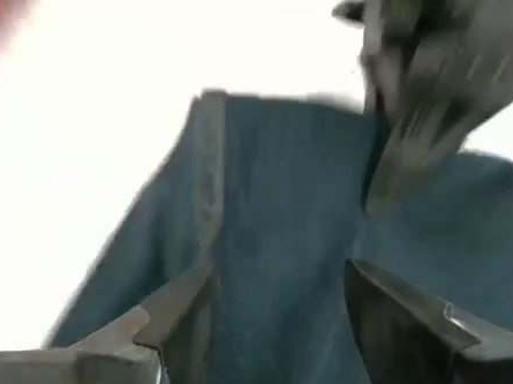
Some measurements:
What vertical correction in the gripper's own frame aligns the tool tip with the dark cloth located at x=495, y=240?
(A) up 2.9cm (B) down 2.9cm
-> (B)
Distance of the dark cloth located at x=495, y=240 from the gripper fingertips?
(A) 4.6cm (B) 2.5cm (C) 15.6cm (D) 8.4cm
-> (C)
